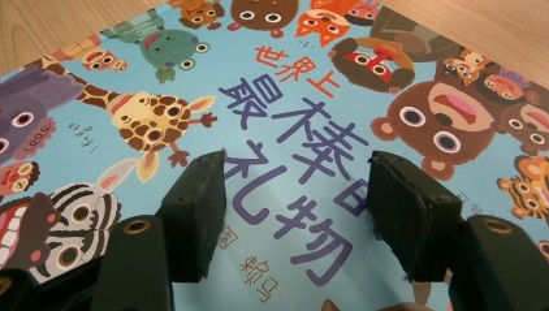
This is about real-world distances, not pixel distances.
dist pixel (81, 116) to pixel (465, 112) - 17.9 centimetres
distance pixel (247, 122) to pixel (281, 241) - 5.5 centimetres
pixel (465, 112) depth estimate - 13.1 centimetres
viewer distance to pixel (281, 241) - 10.1 centimetres
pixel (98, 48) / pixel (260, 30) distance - 9.1 centimetres
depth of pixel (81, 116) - 13.0 centimetres
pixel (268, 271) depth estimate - 9.6 centimetres
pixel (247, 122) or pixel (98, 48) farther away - pixel (98, 48)
